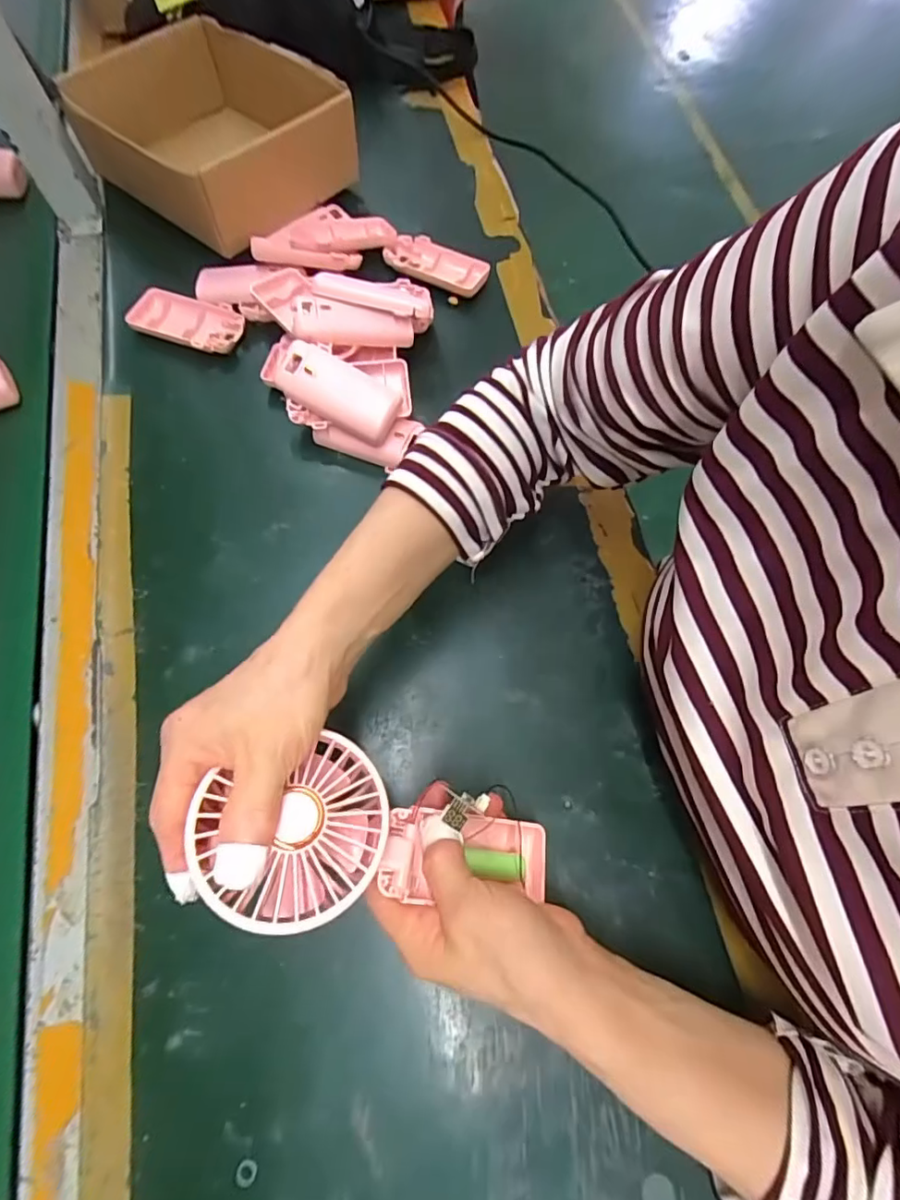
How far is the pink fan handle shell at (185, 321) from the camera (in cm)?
46.4
